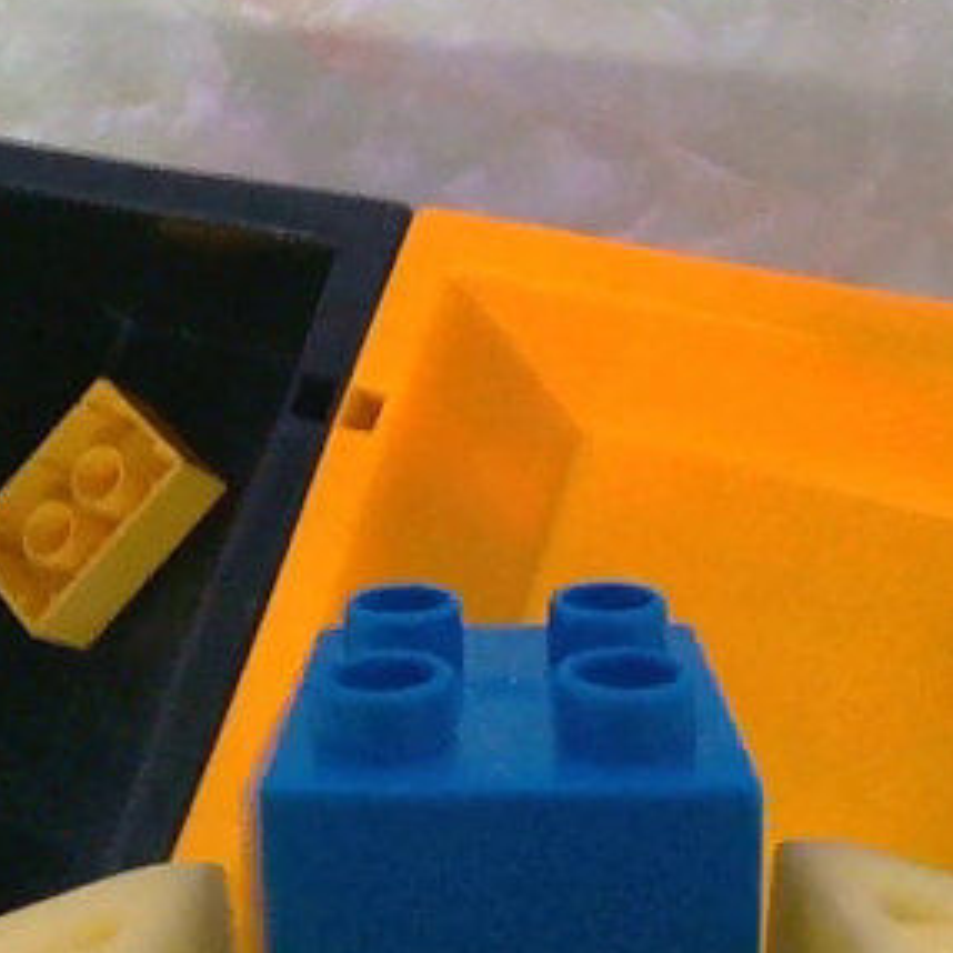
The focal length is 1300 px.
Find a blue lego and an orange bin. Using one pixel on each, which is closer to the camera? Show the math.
Blue lego: at (511, 811), depth ≈ 7.8 cm
Orange bin: at (934, 521), depth ≈ 23.5 cm
Depths: 7.8 < 23.5
Answer: blue lego
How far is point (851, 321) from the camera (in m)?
0.177
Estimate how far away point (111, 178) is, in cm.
23.1
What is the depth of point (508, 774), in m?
0.080
